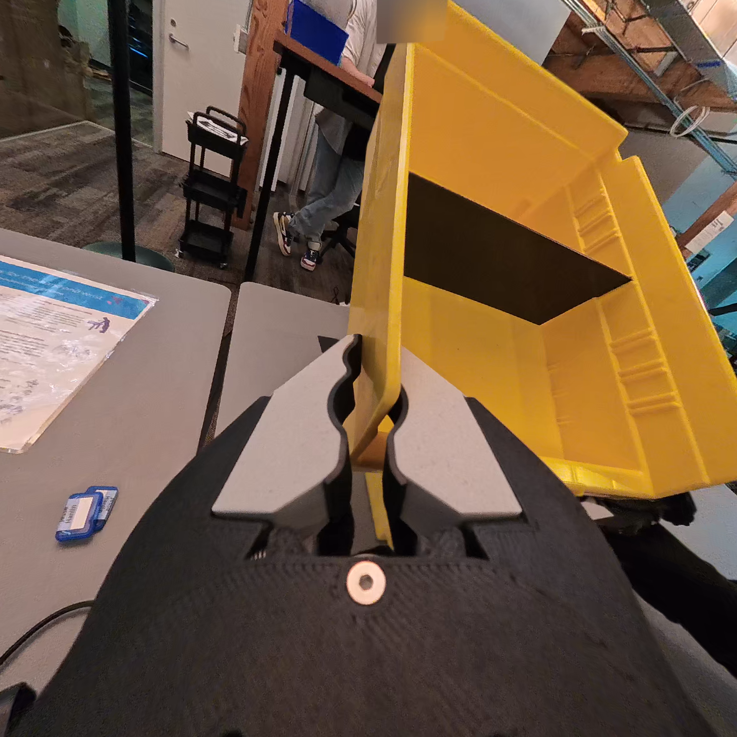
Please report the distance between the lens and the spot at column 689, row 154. 4.928 metres.
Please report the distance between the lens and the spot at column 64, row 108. 2.593 metres.
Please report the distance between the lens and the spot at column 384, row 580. 0.050 metres.
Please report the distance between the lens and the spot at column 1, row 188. 1.634 metres.
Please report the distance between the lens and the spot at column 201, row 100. 2.960 metres.
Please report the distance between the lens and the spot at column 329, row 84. 1.261 metres.
